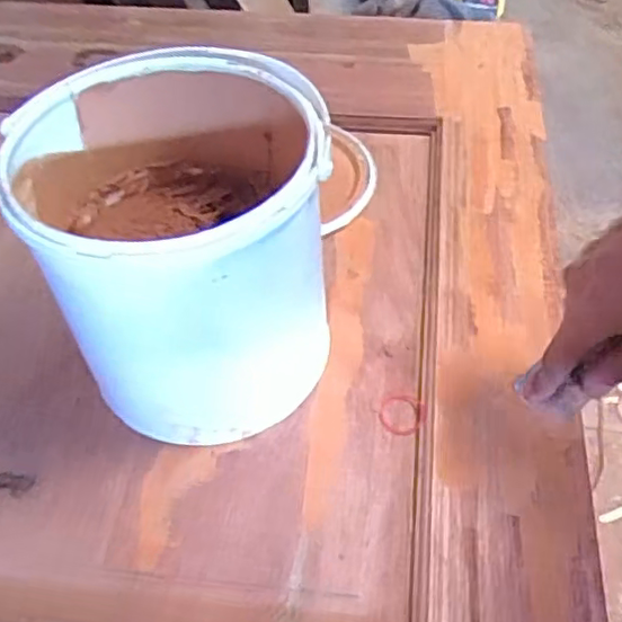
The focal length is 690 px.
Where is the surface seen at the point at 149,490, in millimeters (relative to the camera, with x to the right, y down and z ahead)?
(-107, 119, 464)

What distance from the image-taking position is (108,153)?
483mm

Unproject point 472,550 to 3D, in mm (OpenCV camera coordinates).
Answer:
(98, 146, 418)

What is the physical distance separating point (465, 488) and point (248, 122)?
0.283m

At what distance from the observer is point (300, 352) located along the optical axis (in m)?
0.470

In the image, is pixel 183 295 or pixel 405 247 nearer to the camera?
pixel 183 295

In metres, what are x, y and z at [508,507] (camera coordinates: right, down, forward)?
(0.125, 0.124, 0.433)

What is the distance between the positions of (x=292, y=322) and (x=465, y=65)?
0.463 meters

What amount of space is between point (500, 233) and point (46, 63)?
561mm

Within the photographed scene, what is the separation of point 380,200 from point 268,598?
358 mm

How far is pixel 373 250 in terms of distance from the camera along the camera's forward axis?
596 mm

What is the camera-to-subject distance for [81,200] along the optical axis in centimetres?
49.4

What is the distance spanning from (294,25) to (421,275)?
436mm

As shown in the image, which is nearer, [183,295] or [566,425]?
[183,295]

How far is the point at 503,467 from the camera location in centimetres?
45.3

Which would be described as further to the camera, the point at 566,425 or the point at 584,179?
the point at 584,179

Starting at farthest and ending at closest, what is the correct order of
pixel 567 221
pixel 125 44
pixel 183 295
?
pixel 567 221, pixel 125 44, pixel 183 295

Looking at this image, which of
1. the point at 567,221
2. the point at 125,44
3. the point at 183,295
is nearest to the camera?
the point at 183,295

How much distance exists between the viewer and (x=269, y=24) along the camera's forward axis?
33.61 inches

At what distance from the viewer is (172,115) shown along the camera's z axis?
47.9 cm

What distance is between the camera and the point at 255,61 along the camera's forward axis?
465 millimetres

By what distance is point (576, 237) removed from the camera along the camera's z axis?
1.888 metres

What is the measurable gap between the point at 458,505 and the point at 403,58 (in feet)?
1.775
